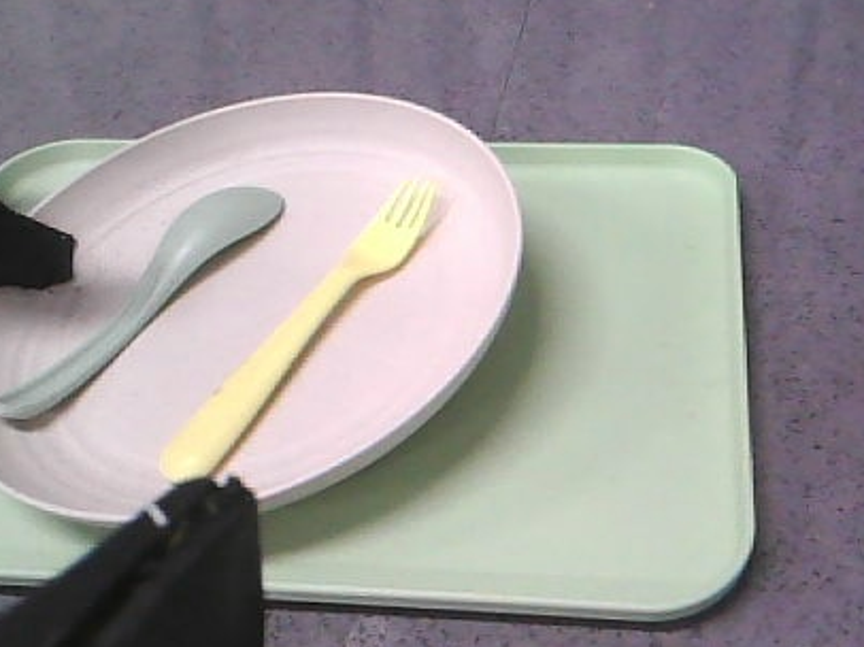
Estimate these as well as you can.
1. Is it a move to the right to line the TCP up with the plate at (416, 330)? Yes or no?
No.
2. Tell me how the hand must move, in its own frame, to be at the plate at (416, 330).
Left by 64 mm, down by 111 mm, forward by 301 mm.
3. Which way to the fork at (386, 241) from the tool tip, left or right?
Left.
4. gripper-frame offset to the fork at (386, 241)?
Left by 85 mm, down by 91 mm, forward by 357 mm.
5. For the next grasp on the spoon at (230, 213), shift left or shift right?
Left.
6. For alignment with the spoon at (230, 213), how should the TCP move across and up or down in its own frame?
Left by 160 mm, down by 84 mm.
